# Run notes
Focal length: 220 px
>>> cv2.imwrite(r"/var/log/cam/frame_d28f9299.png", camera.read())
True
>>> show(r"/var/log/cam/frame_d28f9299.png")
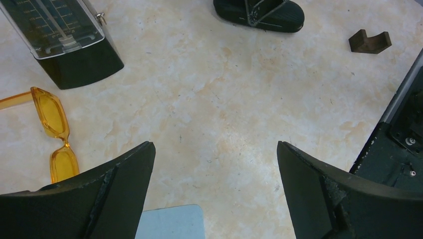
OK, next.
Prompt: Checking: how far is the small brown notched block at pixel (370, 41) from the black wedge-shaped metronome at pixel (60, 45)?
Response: Around 50.3 cm, point to point.

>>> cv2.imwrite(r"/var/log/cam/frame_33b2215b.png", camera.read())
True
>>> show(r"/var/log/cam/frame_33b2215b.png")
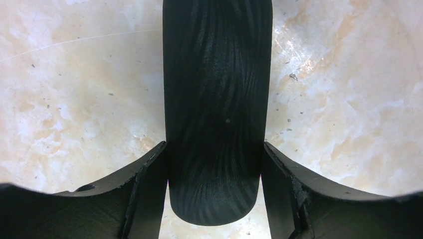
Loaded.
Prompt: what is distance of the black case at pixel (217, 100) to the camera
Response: It's 11.5 cm away.

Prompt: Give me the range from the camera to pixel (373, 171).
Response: Approximately 17.2 cm.

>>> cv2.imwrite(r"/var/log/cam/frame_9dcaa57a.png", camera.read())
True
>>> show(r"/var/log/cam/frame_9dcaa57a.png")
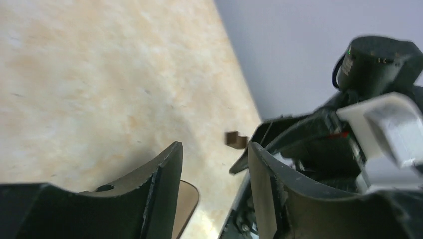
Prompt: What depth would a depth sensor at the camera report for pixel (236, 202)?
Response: Looks like 48.5 cm.

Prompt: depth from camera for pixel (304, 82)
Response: That's 66.5 cm.

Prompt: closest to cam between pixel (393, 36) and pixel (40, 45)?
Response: It's pixel (40, 45).

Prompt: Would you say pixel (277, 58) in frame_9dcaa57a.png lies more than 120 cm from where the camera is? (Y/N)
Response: N

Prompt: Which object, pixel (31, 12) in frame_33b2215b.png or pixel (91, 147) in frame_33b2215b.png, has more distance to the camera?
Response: Looks like pixel (91, 147) in frame_33b2215b.png.

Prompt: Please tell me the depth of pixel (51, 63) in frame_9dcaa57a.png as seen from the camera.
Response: 22.8 cm.

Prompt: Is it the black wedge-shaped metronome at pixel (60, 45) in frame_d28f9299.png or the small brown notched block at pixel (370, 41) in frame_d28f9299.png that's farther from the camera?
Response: The small brown notched block, I'd say.

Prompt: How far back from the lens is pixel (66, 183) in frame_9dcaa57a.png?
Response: 21.9 cm or so.

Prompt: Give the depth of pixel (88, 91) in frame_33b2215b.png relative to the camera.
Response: Pixel (88, 91) in frame_33b2215b.png sits about 15.1 cm away.

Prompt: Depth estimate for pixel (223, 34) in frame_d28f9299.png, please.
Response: Close to 37.0 cm.

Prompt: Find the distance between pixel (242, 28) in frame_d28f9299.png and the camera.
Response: I'd say 38.1 cm.

